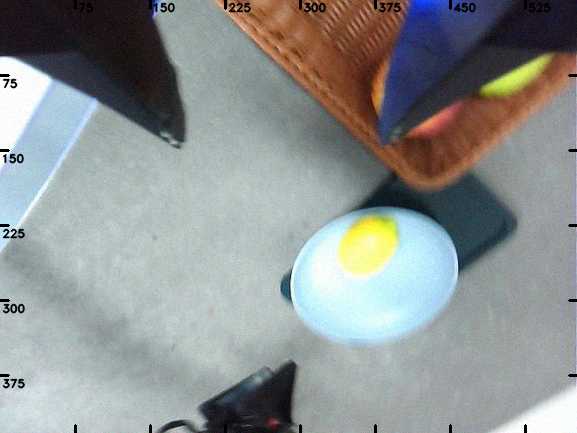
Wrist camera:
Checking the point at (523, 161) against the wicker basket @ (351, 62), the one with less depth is the wicker basket @ (351, 62).
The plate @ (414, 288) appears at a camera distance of 541 mm.
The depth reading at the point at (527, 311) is 574 mm.
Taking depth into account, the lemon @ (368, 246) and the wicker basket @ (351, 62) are 194 mm apart.
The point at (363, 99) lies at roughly 379 mm from the camera.
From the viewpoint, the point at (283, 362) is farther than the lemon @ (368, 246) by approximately 163 mm.
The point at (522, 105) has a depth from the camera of 362 mm.
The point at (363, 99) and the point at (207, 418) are 379 mm apart.
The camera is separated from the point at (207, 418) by 461 mm.
